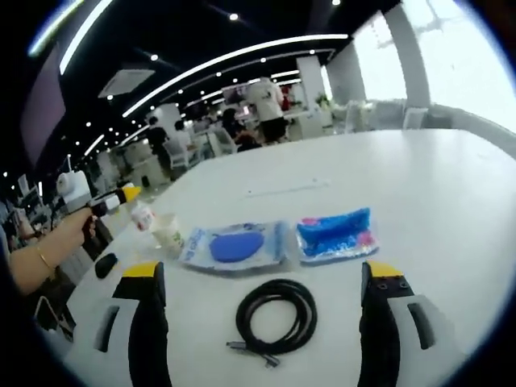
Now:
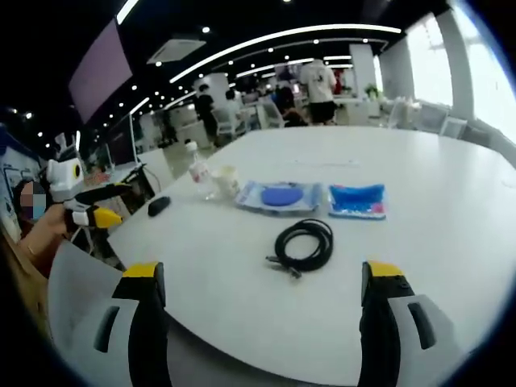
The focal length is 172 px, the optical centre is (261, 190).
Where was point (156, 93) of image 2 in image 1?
[110, 129]
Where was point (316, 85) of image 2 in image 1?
[265, 103]
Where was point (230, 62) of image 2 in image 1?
[180, 91]
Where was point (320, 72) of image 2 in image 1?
[268, 89]
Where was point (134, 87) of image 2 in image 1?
[88, 124]
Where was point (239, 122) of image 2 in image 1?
[192, 153]
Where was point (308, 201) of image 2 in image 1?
[271, 250]
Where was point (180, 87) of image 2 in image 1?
[133, 121]
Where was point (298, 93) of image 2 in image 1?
[248, 115]
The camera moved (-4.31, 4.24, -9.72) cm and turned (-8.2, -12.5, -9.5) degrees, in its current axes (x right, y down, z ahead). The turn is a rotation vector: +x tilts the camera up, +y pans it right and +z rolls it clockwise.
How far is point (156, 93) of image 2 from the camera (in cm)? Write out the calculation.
In image 1: (110, 129)
Lens distortion: too large to triangulate
Depth by eye: about 382.6 cm
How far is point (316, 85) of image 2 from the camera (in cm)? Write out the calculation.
In image 1: (265, 103)
Lens distortion: too large to triangulate
Depth by eye: about 213.3 cm
